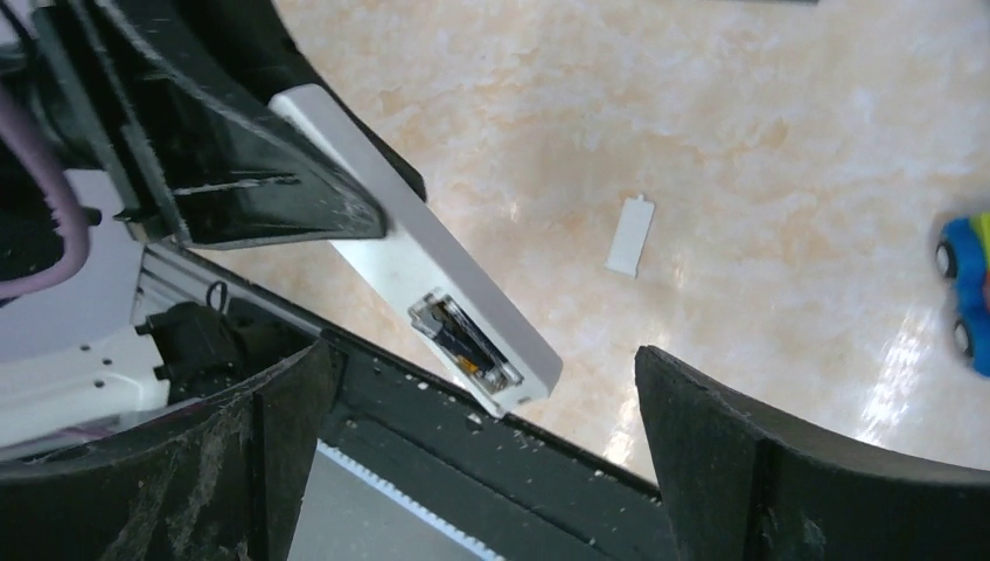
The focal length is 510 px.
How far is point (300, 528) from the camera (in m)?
0.571
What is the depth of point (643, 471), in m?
0.402
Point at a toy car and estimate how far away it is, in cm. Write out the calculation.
Pixel: (963, 242)
Edge pixels: (962, 217), (962, 352)
Span in the image = 352 - 217 = 135 px
Physical span ~ 8.1 cm
Distance from the camera = focal length * physical span / span in the image = 510 * 8.1 / 135 = 30.6 cm
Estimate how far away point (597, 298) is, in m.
0.418
